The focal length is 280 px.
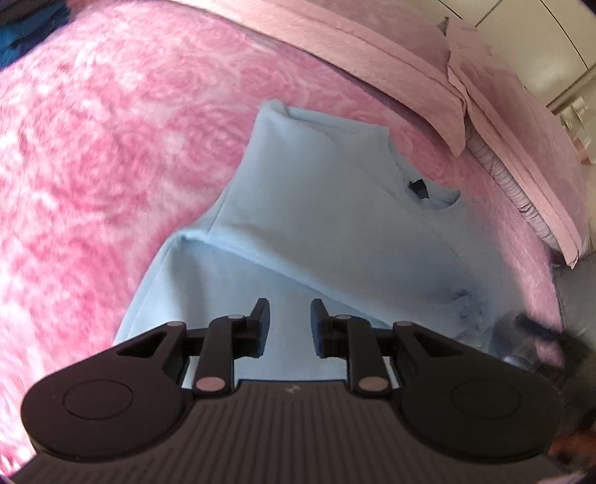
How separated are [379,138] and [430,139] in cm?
18.3

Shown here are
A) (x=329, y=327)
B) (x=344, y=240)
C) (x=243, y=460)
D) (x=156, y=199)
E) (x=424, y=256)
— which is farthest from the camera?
(x=424, y=256)

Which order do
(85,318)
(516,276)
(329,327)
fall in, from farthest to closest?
1. (516,276)
2. (85,318)
3. (329,327)

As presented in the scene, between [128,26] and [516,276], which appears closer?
[128,26]

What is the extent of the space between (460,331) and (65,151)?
49.2 centimetres

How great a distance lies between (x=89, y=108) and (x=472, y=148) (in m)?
0.711

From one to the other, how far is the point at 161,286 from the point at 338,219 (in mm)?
183

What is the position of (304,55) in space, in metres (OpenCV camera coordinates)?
(0.021, -0.315, 0.405)

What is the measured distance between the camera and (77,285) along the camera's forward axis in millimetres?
159

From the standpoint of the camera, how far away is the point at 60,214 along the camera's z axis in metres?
0.171

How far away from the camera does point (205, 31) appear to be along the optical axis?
0.350 metres

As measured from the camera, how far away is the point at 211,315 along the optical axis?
0.186 m

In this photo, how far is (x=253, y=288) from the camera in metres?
0.213

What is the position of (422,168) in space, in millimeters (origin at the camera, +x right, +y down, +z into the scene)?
(216, -118, 418)

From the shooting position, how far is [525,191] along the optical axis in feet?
1.674

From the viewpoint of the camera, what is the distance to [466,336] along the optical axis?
301 mm

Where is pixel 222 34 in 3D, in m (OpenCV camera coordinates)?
(-0.114, -0.337, 0.359)

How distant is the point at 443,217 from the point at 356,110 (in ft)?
0.701

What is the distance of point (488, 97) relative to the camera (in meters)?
0.398

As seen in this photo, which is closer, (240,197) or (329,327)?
(329,327)

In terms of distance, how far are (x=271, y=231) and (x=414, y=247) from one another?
0.617 ft

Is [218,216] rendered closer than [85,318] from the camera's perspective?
No

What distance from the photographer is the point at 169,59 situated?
294 mm
